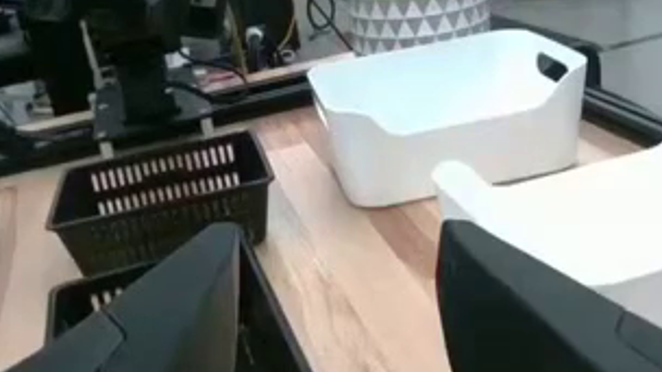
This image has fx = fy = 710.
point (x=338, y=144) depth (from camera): 51.7 cm
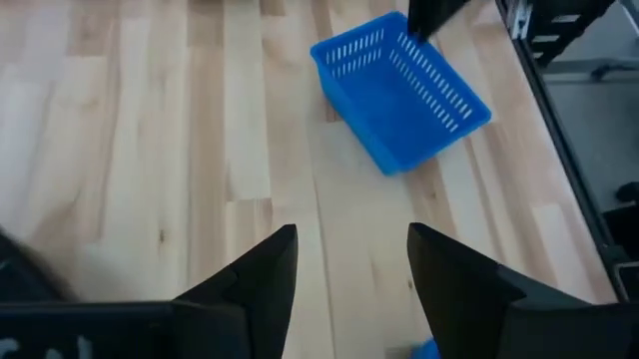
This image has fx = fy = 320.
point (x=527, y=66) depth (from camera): 41.8 cm
